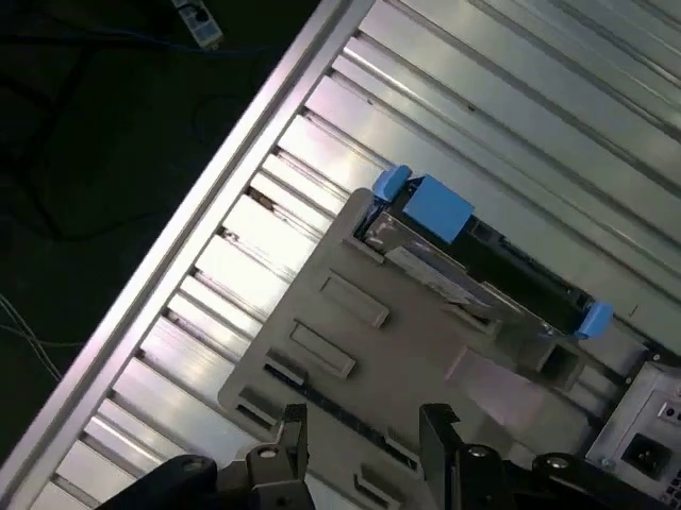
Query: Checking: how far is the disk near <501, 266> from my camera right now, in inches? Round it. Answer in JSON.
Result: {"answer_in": 7}
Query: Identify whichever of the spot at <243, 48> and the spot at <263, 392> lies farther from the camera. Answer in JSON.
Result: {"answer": "spot at <243, 48>"}
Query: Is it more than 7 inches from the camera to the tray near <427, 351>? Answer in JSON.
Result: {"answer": true}
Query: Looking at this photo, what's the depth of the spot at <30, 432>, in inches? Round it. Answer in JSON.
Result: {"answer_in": 13}
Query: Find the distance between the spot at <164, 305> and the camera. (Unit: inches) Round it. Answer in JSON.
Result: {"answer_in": 13}
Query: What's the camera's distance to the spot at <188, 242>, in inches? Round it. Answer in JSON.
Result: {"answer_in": 13}
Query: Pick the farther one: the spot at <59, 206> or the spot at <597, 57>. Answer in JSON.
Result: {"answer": "spot at <59, 206>"}
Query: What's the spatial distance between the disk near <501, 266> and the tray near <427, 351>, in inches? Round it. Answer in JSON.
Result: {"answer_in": 6}
